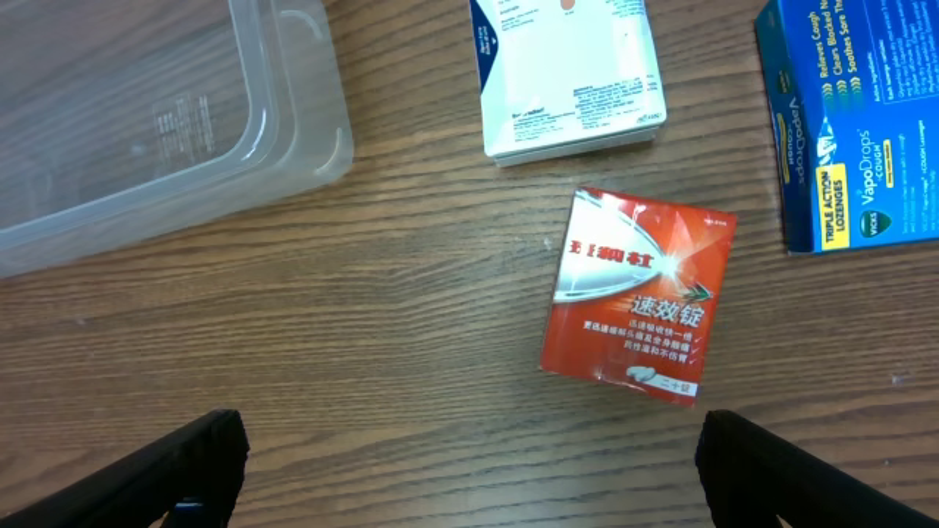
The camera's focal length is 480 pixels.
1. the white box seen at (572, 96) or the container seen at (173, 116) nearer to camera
white box
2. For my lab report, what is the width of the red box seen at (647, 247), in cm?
6.7
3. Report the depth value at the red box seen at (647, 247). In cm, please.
20.8
